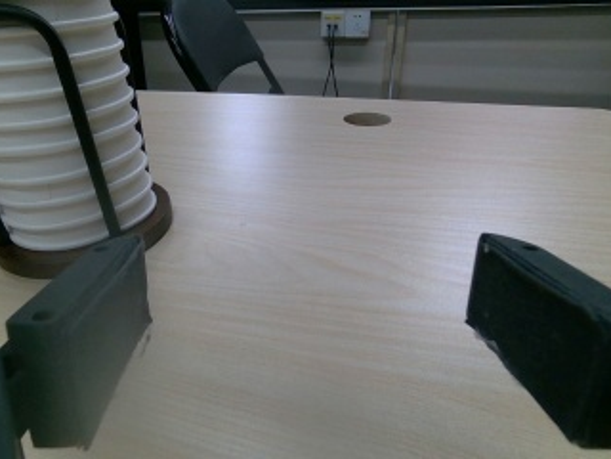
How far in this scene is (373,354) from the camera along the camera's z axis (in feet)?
0.56

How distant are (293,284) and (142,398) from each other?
3.47 inches

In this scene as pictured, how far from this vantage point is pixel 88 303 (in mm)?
71

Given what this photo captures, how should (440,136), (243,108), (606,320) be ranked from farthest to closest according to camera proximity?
(243,108) > (440,136) > (606,320)

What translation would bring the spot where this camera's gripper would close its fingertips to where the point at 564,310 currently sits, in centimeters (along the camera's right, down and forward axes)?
(4.4, 0.7, -3.9)

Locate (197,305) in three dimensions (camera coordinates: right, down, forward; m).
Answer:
(-0.052, 0.036, 0.195)

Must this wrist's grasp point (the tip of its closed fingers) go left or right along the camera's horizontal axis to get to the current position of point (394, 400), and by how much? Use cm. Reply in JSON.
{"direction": "right", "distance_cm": 3.2}

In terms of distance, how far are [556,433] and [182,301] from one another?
0.513ft

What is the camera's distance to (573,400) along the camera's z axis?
2.89 inches

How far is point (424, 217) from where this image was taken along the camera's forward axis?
0.27 metres

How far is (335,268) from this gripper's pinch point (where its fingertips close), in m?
0.11

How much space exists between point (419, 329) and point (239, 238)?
0.376 feet

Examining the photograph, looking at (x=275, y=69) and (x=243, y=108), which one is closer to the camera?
(x=243, y=108)

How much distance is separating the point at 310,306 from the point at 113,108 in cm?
13.8

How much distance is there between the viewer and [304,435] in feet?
0.46

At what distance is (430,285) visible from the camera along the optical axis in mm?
209

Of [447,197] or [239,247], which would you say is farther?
[447,197]

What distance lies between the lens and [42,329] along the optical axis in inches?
2.39

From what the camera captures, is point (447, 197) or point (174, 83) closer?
point (447, 197)

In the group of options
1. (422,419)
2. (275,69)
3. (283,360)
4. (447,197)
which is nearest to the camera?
(422,419)

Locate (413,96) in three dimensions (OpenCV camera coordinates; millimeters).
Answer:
(399, -495, 1579)

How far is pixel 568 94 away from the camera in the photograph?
4.807 feet

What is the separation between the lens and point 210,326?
0.604 ft

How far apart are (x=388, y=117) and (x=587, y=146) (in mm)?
176

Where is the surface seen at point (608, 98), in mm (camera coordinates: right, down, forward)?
(996, -433, 1446)

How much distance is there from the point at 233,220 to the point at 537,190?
209 millimetres

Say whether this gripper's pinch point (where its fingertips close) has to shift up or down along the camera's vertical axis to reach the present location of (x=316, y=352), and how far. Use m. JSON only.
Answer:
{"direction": "down", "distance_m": 0.044}
